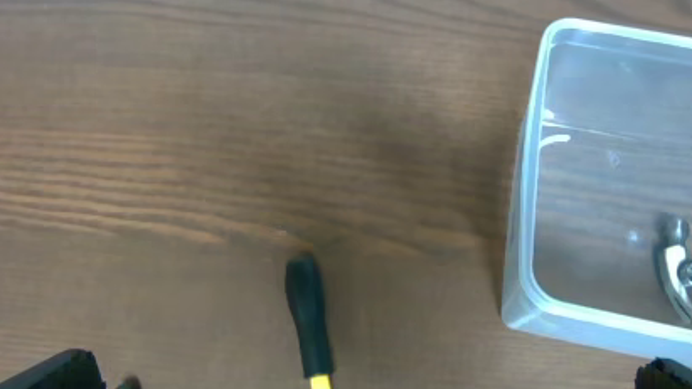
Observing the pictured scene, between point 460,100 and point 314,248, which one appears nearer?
point 314,248

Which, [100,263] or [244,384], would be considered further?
[100,263]

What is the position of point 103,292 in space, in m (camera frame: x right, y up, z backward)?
(-0.159, -0.064, -0.366)

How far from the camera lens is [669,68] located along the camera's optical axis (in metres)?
0.338

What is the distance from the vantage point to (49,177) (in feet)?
1.325

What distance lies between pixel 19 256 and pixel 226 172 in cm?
14.9

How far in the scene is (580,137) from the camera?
0.400 m

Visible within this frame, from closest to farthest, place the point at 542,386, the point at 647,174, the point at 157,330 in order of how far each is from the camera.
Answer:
the point at 542,386 < the point at 157,330 < the point at 647,174

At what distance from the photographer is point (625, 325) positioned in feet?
0.816

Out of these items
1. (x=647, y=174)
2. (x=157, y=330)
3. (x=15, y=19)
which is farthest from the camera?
(x=15, y=19)

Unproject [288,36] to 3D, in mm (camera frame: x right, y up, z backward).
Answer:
(-47, 131, -455)

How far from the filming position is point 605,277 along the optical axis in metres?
0.356

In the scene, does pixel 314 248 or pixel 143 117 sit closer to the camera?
pixel 314 248

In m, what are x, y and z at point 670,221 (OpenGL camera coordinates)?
(0.227, -0.019, -0.371)

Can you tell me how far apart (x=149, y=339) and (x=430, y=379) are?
17.9 centimetres

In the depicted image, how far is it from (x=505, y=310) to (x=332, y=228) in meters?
0.127

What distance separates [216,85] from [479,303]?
0.851 feet

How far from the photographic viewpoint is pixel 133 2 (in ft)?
1.561

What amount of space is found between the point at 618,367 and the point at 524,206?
14.1cm

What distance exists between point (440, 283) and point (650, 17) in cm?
30.5

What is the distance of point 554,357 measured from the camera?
339 millimetres

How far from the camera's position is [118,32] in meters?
0.461

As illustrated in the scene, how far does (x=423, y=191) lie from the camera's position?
0.391 m
